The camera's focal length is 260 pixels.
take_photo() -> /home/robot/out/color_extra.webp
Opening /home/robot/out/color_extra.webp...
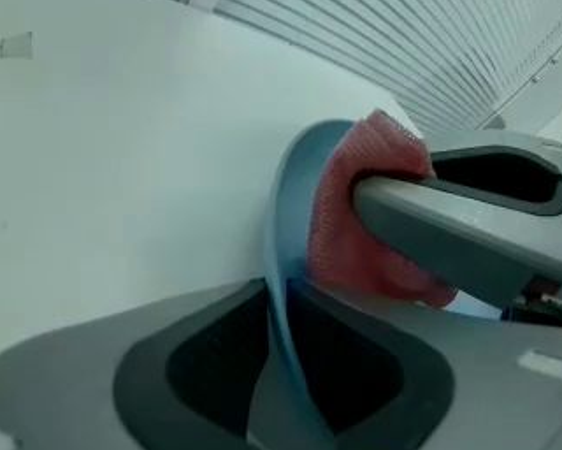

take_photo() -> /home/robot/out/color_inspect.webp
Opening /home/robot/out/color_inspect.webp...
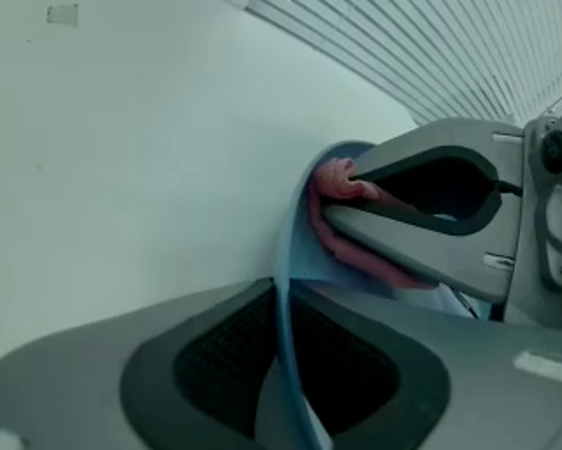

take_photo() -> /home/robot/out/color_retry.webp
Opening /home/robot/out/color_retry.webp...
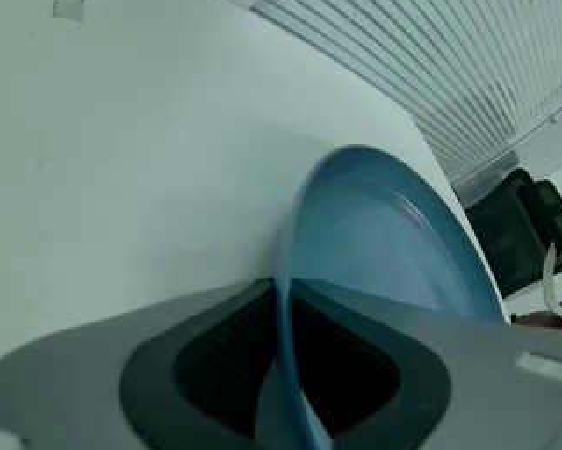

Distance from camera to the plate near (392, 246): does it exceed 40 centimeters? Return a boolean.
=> False
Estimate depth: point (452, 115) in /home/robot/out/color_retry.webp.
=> 58.3 centimeters.
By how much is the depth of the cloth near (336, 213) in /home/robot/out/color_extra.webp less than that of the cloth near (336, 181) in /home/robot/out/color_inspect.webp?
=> 2.1 centimeters.
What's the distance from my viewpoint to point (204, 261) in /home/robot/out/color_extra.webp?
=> 12.6 centimeters.
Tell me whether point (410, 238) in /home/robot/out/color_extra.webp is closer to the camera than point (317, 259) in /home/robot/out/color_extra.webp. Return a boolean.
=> True
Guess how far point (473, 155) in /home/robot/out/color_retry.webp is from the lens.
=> 82.3 centimeters.
